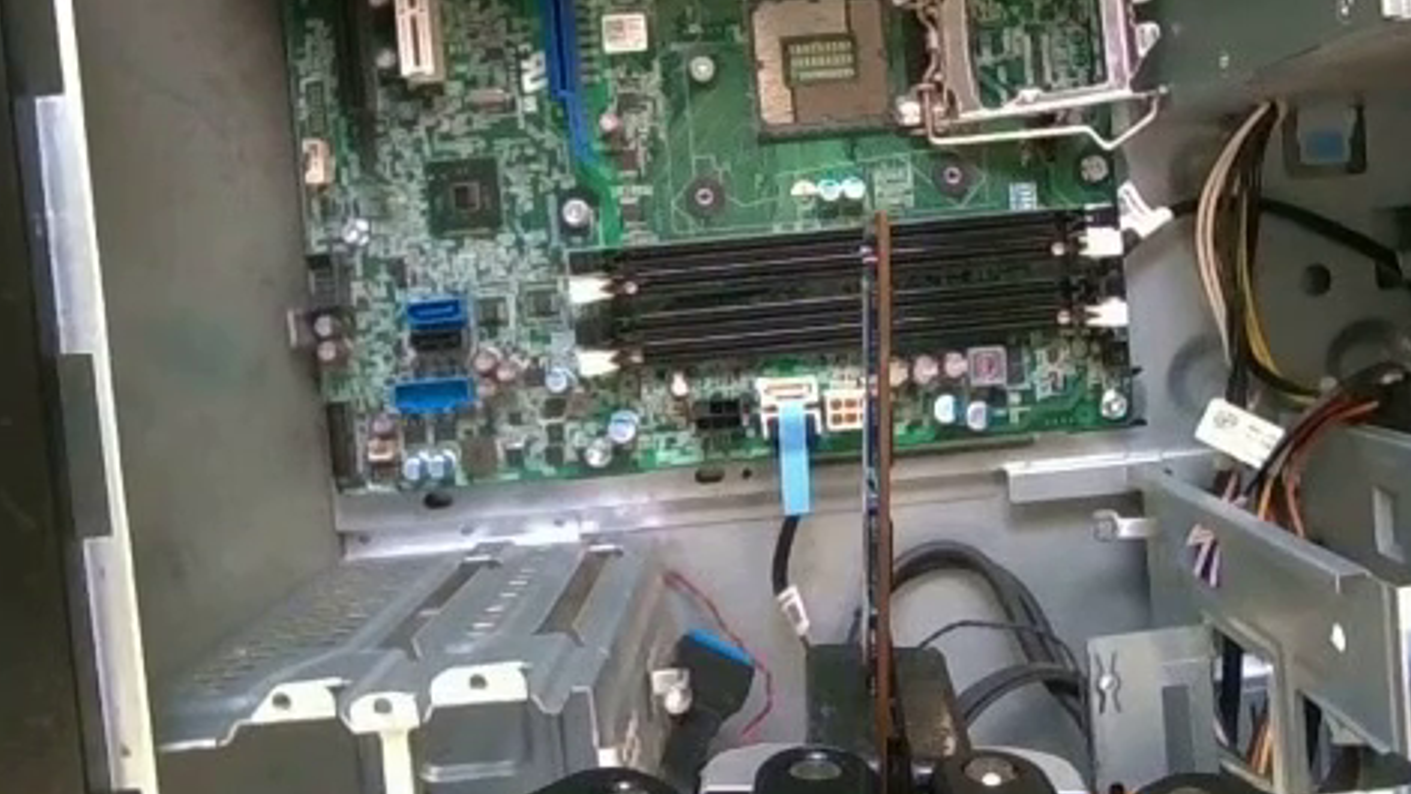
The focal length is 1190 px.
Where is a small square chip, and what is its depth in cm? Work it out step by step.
Position in the image: (462, 187)
Edge pixels: (460, 160), (467, 231)
Apparent span = sqrt((467 - 460)**2 + (231 - 160)**2) = 71 px
Actual span ~ 2.1 cm
Distance = focal length * actual span / apparent span = 1190 * 2.1 / 71 = 35.2 cm
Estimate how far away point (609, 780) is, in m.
0.11
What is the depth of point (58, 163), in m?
0.20
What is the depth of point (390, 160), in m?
0.35
